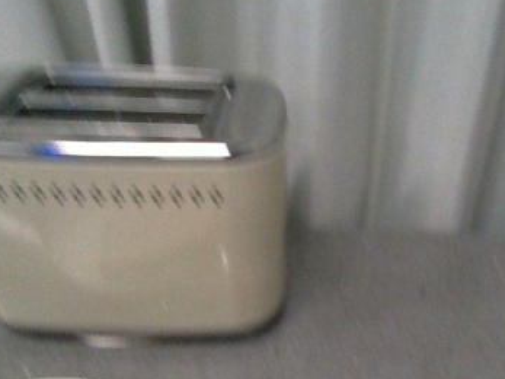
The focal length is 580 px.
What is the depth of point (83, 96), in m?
0.441
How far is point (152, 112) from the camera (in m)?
0.423
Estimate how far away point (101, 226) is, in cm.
40.3
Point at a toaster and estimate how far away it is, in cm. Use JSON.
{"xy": [117, 197], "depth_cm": 39.0}
